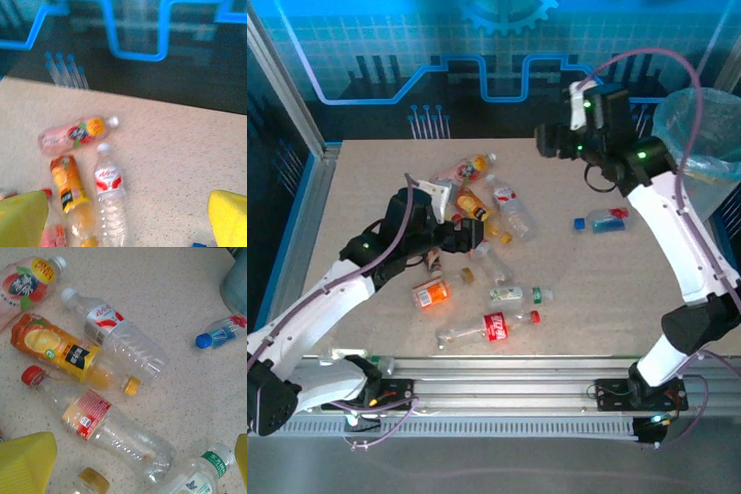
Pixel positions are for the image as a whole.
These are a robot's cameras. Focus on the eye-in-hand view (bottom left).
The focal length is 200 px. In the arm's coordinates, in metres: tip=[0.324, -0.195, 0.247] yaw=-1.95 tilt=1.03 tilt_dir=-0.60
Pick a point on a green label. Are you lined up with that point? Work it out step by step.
Green label: at (215, 464)
Where the gripper would land if lowered vertically: (94, 468)
Gap right in the image: about 0.177 m
Gap up in the image: about 0.010 m
Image right, in the arm's axes = (cos(yaw), sin(yaw)) = (cos(-1.95), sin(-1.95)) = (-0.370, -0.929)
Image up, in the arm's axes = (-sin(yaw), cos(yaw)) = (0.929, -0.370)
Move = gap right * image right + gap up * image up = 0.177 * (-0.370, -0.929) + 0.010 * (0.929, -0.370) = (-0.056, -0.168) m
New position = tip + move = (0.324, -0.195) + (-0.056, -0.168) = (0.268, -0.363) m
Distance to move = sqrt((-0.056)^2 + (-0.168)^2) = 0.177 m
Lined up (within 0.02 m)? 0.177 >= 0.02, so no
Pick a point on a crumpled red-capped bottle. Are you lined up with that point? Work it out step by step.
Crumpled red-capped bottle: at (95, 425)
Where the gripper would land if lowered vertically: (94, 468)
Gap right in the image: about -0.007 m
Gap up in the image: about 0.049 m
Image right, in the arm's axes = (cos(yaw), sin(yaw)) = (cos(-1.95), sin(-1.95)) = (-0.370, -0.929)
Image up, in the arm's axes = (-sin(yaw), cos(yaw)) = (0.929, -0.370)
Move = gap right * image right + gap up * image up = -0.007 * (-0.370, -0.929) + 0.049 * (0.929, -0.370) = (0.048, -0.012) m
New position = tip + move = (0.324, -0.195) + (0.048, -0.012) = (0.372, -0.207) m
Distance to move = sqrt(0.048^2 + (-0.012)^2) = 0.049 m
Lined up (within 0.02 m)? 0.049 >= 0.02, so no
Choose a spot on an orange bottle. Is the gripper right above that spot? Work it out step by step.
Orange bottle: at (64, 350)
Where the gripper would land if lowered vertically: (94, 468)
Gap right in the image: about -0.064 m
Gap up in the image: about 0.152 m
Image right, in the arm's axes = (cos(yaw), sin(yaw)) = (cos(-1.95), sin(-1.95)) = (-0.370, -0.929)
Image up, in the arm's axes = (-sin(yaw), cos(yaw)) = (0.929, -0.370)
Move = gap right * image right + gap up * image up = -0.064 * (-0.370, -0.929) + 0.152 * (0.929, -0.370) = (0.165, 0.003) m
New position = tip + move = (0.324, -0.195) + (0.165, 0.003) = (0.489, -0.192) m
Distance to move = sqrt(0.165^2 + 0.003^2) = 0.165 m
Lined up (within 0.02 m)? 0.165 >= 0.02, so no
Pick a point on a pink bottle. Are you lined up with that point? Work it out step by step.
Pink bottle: at (13, 290)
Where the gripper would land if lowered vertically: (94, 468)
Gap right in the image: about -0.162 m
Gap up in the image: about 0.248 m
Image right, in the arm's axes = (cos(yaw), sin(yaw)) = (cos(-1.95), sin(-1.95)) = (-0.370, -0.929)
Image up, in the arm's axes = (-sin(yaw), cos(yaw)) = (0.929, -0.370)
Move = gap right * image right + gap up * image up = -0.162 * (-0.370, -0.929) + 0.248 * (0.929, -0.370) = (0.290, 0.059) m
New position = tip + move = (0.324, -0.195) + (0.290, 0.059) = (0.614, -0.136) m
Distance to move = sqrt(0.290^2 + 0.059^2) = 0.296 m
Lined up (within 0.02 m)? 0.296 >= 0.02, so no
